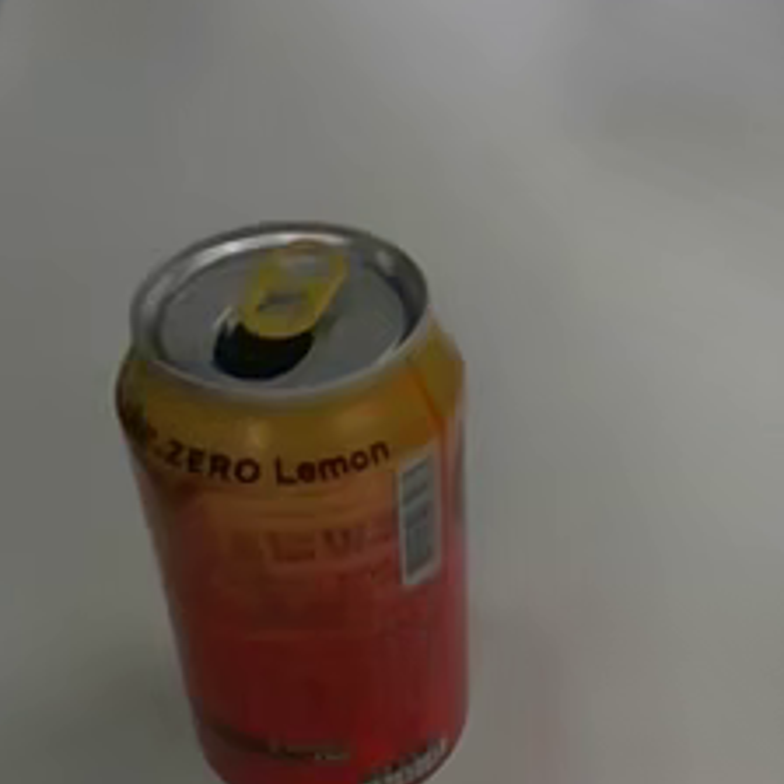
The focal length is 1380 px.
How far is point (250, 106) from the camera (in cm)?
54.8
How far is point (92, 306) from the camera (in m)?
0.45
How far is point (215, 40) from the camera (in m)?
0.59
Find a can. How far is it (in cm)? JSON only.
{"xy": [295, 449], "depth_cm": 23.9}
